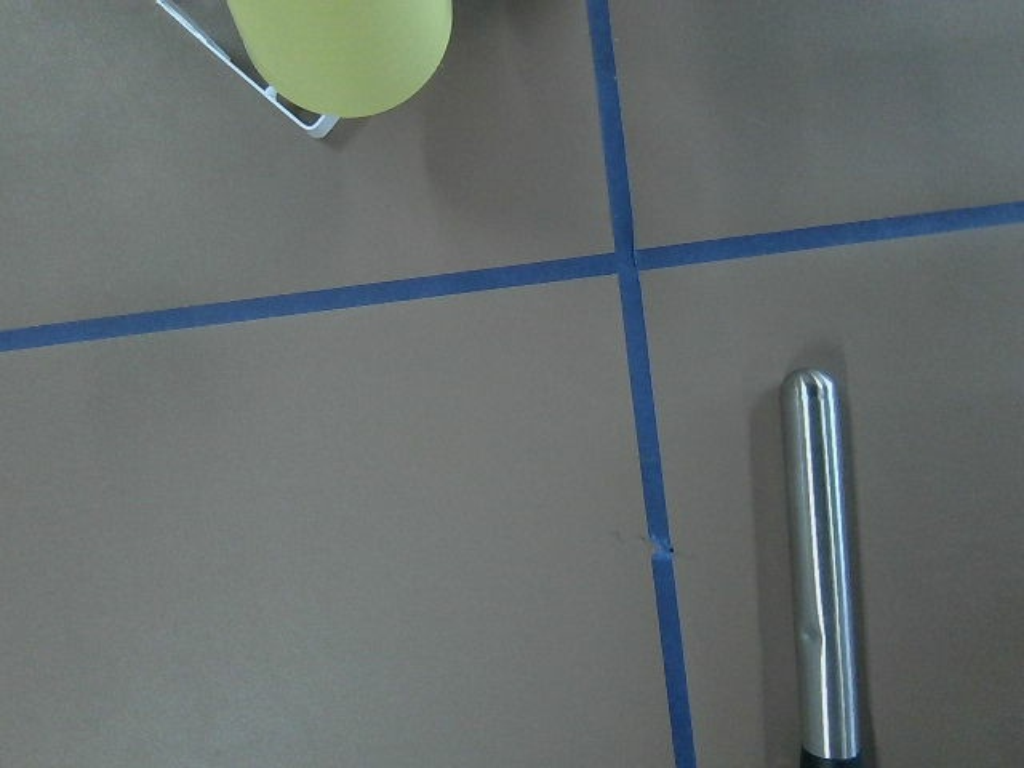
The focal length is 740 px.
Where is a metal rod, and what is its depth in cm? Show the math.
Location: (826, 652)
Edges: (792, 569), (849, 565)
Size in pixels = √((849 − 792)² + (569 − 565)²) = 57 px
True size ≈ 2.5 cm
Distance from the camera = focal length × true size ÷ size in pixels = 740 × 2.5 ÷ 57 = 32.5 cm
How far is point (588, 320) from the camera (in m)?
0.346
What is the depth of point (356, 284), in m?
0.347
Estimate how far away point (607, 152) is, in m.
0.342
